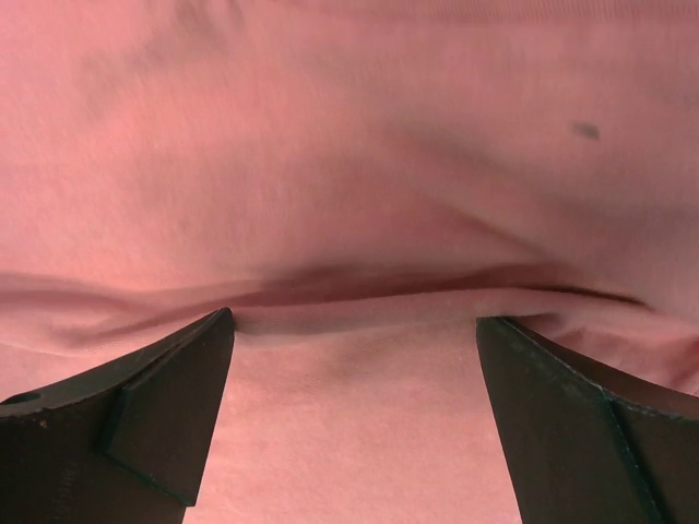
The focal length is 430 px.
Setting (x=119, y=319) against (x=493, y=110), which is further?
(x=119, y=319)

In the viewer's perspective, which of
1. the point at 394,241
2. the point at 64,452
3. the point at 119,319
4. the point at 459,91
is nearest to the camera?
the point at 64,452

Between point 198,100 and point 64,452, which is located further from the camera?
point 198,100

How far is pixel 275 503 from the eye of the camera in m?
0.21

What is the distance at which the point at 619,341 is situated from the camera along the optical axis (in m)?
0.14

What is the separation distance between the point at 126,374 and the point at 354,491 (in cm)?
14.0

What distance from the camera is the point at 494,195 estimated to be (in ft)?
0.41

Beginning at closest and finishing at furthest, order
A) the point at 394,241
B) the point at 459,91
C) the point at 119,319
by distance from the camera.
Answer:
the point at 459,91
the point at 394,241
the point at 119,319

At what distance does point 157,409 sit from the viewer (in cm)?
9.3

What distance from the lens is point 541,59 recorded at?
10.8 centimetres

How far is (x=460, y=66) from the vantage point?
11.2 cm

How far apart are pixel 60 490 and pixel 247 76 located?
0.11 meters

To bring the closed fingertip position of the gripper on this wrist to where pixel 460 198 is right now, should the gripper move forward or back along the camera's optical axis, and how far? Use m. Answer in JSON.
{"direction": "back", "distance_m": 0.021}

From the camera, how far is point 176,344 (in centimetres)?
10.8

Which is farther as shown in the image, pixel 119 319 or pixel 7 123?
pixel 119 319

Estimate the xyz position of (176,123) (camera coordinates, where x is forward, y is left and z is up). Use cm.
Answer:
(13.4, 5.7, 4.6)

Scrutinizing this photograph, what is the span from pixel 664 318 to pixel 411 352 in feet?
0.26

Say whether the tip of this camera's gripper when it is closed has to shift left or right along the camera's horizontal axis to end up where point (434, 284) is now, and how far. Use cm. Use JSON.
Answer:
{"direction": "right", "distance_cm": 2.6}

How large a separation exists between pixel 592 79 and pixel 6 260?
0.22m

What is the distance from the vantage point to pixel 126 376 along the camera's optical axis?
0.287 feet

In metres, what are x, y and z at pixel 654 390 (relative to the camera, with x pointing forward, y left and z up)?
(0.078, -0.055, -0.022)

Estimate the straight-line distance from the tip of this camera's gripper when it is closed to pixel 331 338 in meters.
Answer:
0.01

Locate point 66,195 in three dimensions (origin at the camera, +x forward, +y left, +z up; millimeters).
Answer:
(155, 107, 27)

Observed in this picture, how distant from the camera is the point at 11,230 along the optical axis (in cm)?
16.5

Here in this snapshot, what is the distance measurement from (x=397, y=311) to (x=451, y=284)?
20mm

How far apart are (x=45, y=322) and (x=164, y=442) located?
0.12 m

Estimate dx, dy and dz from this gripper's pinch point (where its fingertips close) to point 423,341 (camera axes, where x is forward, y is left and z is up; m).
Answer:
(0.003, -0.024, -0.008)
